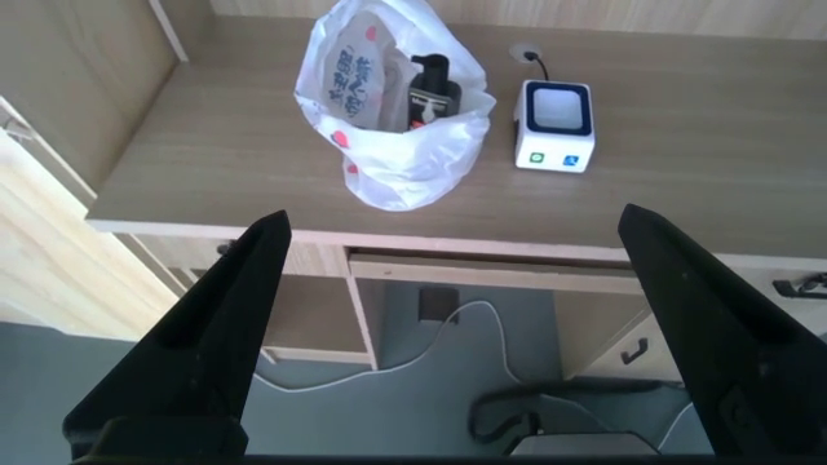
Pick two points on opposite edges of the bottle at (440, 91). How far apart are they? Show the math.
Physical size ≈ 6.4 cm
Edge pixels: (408, 91), (460, 91)
Size in pixels = 460 − 408 = 52 px
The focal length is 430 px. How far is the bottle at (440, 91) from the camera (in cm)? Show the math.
Distance from the camera = focal length × physical size / size in pixels = 430 × 6.4 / 52 = 52.9 cm
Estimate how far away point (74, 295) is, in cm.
91.8
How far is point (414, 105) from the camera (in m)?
0.548
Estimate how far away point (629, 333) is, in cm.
78.7
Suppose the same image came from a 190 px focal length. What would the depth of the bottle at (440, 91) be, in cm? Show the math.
Distance from the camera = focal length × physical size / size in pixels = 190 × 6.4 / 52 = 23.4 cm
